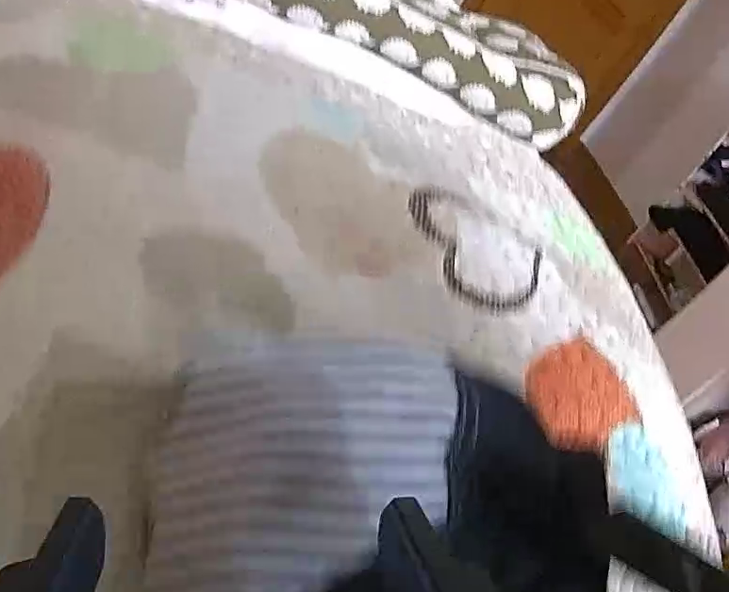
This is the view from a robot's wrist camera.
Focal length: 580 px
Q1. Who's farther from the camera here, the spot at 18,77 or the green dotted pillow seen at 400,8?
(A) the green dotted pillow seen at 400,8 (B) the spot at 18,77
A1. (A)

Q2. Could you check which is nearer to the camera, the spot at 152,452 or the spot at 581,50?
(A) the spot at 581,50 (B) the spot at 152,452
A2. (B)

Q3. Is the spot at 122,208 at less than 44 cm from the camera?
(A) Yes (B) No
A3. (A)

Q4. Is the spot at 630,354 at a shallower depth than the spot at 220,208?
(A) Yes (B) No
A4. (B)

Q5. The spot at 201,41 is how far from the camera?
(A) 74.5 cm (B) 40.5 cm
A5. (B)

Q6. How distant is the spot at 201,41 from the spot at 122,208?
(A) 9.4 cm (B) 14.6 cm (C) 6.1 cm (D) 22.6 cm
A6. (D)

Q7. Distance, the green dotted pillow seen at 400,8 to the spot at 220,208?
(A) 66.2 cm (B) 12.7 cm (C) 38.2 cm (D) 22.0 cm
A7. (C)

